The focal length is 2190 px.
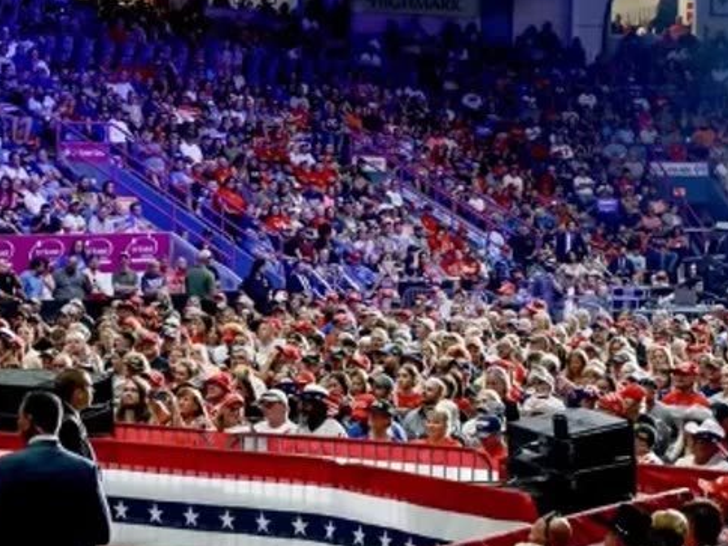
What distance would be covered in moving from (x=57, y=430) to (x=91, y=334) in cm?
1086

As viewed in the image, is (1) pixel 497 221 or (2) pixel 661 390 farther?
(1) pixel 497 221

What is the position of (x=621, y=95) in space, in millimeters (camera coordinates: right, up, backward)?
(5122, 3526, -43839)

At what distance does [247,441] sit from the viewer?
14750 millimetres

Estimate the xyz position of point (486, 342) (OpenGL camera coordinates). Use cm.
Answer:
(112, -63, -2011)

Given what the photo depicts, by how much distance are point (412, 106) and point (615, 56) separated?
5805mm

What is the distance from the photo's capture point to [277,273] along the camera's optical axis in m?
30.3

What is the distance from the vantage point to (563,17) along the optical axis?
46238 millimetres

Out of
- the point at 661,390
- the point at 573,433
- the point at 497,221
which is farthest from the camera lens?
the point at 497,221

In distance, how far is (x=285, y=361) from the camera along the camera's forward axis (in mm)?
17403

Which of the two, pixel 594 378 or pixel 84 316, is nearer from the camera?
pixel 594 378

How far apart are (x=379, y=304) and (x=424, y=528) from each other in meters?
16.0

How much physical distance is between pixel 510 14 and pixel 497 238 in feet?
36.7

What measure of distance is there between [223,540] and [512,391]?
2.81m

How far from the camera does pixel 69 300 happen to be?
84.2ft

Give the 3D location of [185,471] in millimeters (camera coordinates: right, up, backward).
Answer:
(-1174, -1308, -14406)

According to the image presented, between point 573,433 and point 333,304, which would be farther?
point 333,304

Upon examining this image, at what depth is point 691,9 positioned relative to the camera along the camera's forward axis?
48.8 m

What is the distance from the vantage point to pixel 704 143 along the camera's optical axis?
42.3 metres

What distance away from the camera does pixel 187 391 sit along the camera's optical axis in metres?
15.6

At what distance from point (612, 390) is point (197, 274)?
460 inches

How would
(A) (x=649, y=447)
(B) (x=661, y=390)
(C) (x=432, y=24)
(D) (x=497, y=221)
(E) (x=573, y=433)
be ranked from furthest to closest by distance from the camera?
(C) (x=432, y=24) > (D) (x=497, y=221) > (B) (x=661, y=390) > (A) (x=649, y=447) > (E) (x=573, y=433)

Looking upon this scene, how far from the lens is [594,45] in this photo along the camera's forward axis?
151 feet
